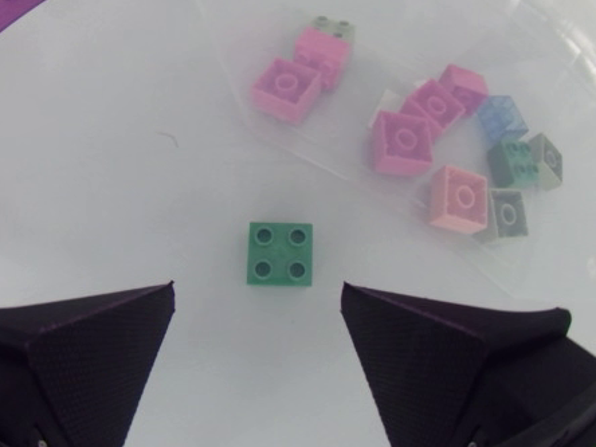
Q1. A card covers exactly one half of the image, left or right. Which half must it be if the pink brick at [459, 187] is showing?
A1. left

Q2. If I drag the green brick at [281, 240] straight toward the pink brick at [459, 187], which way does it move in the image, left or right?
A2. right

